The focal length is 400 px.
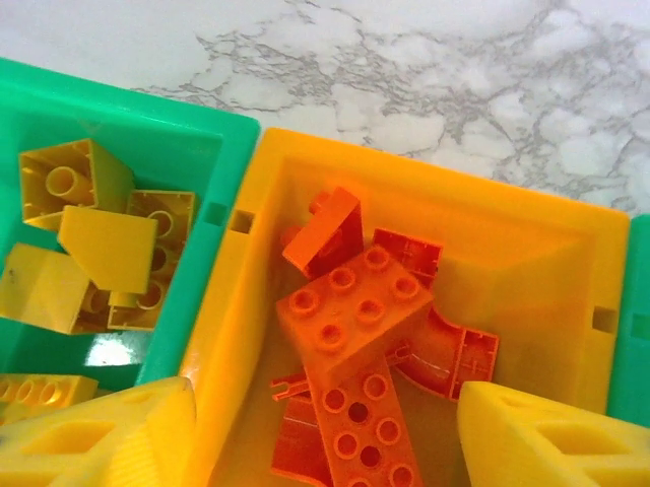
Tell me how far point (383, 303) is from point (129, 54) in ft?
0.68

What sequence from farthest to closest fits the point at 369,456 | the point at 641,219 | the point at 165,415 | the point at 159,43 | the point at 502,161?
the point at 159,43, the point at 502,161, the point at 369,456, the point at 641,219, the point at 165,415

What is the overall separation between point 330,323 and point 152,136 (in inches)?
3.65

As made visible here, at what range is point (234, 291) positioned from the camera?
0.395ft

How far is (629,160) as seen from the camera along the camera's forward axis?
0.677 ft

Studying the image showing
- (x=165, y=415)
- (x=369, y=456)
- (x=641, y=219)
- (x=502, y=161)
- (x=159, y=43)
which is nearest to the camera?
(x=165, y=415)

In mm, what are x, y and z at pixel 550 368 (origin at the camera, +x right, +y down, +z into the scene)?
(74, 40, 130)

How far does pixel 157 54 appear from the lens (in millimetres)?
227

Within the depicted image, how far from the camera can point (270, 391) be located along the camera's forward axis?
183 mm

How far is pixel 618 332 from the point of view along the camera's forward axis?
0.379 feet

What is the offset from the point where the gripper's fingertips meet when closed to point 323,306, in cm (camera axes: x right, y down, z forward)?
(-0.1, -1.5, 4.9)

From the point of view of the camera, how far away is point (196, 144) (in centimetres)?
14.0

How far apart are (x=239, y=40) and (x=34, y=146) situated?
0.12m

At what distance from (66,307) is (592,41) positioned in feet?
0.98

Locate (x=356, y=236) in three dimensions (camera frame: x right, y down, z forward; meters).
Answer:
(0.012, -0.004, 0.149)

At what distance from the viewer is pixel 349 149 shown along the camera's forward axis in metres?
0.13

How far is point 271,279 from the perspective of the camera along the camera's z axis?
0.504 ft

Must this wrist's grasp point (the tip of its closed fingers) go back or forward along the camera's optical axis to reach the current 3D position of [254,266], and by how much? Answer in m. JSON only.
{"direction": "forward", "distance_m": 0.033}

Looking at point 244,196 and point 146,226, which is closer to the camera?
point 244,196

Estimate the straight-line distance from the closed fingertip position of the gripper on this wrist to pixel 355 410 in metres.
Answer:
0.06

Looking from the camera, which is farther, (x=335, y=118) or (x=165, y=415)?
(x=335, y=118)

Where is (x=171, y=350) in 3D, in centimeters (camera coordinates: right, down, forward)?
(-4.5, 3.1, 11.8)

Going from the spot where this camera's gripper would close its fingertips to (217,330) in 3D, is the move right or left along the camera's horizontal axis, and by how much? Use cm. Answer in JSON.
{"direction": "left", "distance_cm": 3.2}

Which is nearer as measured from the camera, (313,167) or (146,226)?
(313,167)

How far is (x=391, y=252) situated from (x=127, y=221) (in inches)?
4.27

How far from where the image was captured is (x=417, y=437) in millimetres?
179

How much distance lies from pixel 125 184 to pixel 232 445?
12.6 cm
